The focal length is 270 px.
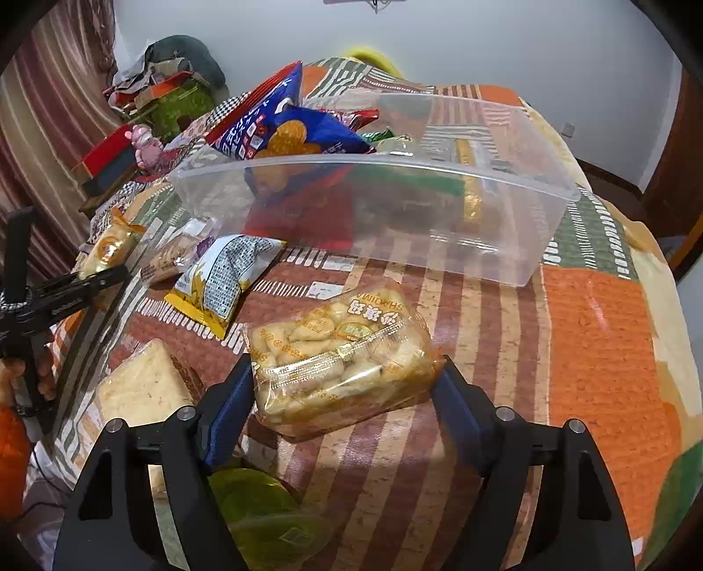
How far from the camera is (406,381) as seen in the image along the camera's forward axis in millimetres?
94

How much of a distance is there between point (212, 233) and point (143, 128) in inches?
40.71

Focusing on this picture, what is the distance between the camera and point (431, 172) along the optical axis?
10.5 cm

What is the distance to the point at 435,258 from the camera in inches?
5.85

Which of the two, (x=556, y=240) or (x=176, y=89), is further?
(x=176, y=89)

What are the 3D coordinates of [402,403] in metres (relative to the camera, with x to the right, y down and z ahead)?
(0.026, 0.050, 0.112)

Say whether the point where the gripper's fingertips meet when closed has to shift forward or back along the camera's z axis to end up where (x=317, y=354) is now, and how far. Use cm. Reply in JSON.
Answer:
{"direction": "back", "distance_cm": 2.9}

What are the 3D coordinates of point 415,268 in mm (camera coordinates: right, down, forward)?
(44, -15, 162)

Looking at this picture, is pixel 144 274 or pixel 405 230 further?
pixel 144 274

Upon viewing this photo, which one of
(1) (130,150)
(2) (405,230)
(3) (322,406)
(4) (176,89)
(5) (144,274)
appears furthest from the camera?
(4) (176,89)

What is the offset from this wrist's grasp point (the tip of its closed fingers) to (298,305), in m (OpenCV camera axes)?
(-0.027, -0.029, 0.025)

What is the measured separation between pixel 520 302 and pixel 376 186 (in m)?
0.105

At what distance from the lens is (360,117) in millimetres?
171

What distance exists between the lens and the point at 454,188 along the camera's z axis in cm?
10.7

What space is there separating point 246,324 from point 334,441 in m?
0.083

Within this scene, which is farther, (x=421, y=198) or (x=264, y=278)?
(x=264, y=278)

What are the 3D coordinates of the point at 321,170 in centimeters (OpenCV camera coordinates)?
(-1.1, -6.0, 12.4)

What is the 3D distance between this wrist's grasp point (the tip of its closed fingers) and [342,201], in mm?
85

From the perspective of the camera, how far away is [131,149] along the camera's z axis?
728mm

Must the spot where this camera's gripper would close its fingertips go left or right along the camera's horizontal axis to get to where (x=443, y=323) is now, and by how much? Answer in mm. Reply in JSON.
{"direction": "right", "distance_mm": 51}

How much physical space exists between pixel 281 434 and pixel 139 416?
7.0 cm

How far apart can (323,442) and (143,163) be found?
116.1 centimetres

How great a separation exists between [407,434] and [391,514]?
0.122 ft

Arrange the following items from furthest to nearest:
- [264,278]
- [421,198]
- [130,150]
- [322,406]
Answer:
[130,150]
[264,278]
[421,198]
[322,406]

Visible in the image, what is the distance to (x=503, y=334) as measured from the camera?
4.86 inches

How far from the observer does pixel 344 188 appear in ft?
0.425

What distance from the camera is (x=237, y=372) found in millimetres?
96
